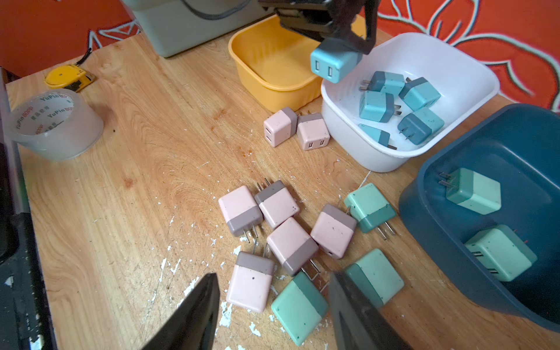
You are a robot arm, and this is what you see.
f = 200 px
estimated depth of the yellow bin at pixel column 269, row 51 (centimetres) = 40.0
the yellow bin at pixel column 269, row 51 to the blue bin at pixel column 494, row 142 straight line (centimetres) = 40.7
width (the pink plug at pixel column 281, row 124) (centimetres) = 5.5
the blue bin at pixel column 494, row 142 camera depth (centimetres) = 30.0
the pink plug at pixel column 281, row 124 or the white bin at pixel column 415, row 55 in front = pink plug
